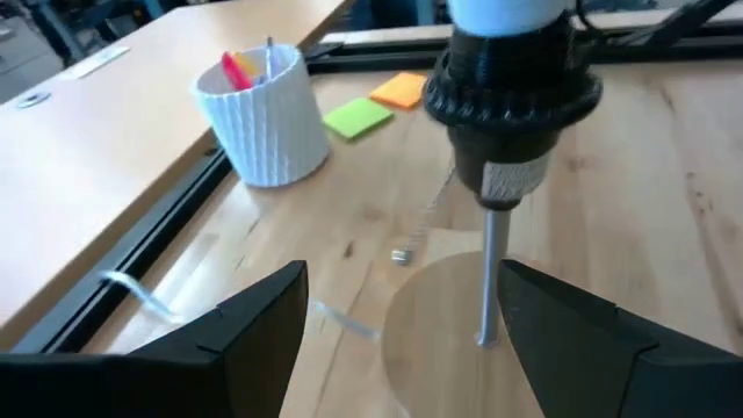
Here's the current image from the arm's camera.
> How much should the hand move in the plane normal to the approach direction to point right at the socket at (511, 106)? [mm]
29 right and 47 up
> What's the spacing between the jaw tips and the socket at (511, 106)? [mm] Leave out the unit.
57
